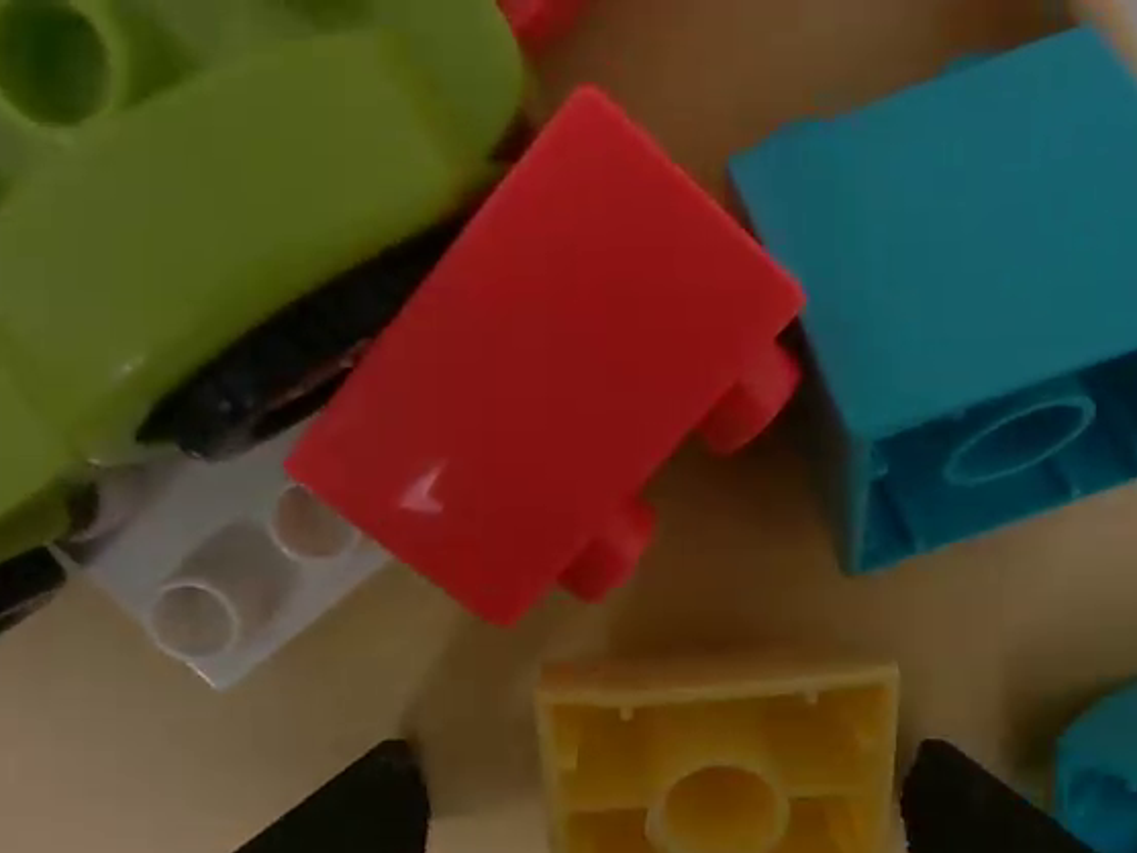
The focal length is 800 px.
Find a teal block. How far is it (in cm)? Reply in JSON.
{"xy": [997, 245], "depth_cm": 5.8}
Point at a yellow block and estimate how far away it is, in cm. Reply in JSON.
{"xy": [721, 815], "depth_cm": 7.9}
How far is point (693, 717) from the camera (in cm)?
7.6
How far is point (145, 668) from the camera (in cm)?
9.2
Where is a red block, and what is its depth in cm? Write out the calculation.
Position in the image: (560, 358)
Edge pixels: (419, 572), (714, 202)
Apparent span = √((714 - 419)² + (572 - 202)²) = 473 px
True span ≈ 3.2 cm
Depth = focal length · true span / apparent span = 800 · 3.2 / 473 = 5.4 cm
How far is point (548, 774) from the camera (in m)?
0.073
